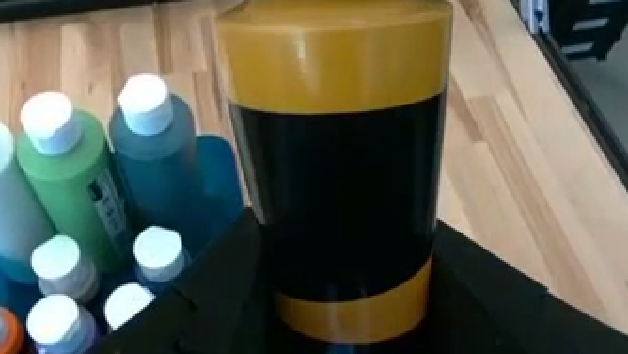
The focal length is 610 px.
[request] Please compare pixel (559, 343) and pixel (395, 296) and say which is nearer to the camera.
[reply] pixel (559, 343)
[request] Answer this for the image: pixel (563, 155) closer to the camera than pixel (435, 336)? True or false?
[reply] false
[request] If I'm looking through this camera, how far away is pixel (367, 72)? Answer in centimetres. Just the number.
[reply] 7.9
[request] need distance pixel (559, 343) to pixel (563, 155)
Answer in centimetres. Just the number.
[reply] 51.0
